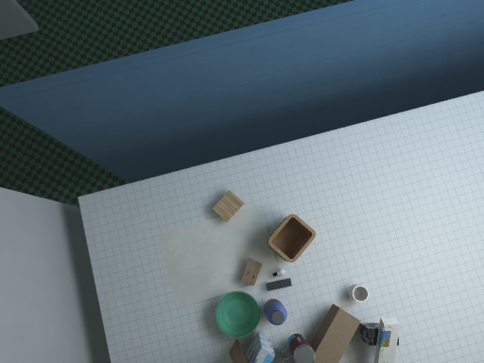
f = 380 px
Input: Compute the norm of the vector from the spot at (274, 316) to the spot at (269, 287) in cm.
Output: 13
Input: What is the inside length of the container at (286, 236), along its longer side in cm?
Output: 9
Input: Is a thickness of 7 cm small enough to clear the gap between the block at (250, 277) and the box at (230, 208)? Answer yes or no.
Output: yes
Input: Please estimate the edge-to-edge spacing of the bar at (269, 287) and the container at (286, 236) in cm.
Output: 5
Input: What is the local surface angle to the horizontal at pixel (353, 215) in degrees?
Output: 0
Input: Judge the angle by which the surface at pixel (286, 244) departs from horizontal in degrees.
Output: 0
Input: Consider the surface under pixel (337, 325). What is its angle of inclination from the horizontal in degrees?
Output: 1
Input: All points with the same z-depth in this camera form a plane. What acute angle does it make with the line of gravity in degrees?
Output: 80
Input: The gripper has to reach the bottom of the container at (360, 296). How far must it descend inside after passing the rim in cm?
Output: 4
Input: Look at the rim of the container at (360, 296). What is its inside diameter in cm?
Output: 4
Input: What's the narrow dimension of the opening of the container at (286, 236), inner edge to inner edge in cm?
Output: 7
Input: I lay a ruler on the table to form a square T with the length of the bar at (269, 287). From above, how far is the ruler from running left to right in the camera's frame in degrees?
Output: 77
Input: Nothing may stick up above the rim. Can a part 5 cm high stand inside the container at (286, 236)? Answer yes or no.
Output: yes
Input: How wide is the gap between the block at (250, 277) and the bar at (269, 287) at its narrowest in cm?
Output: 3
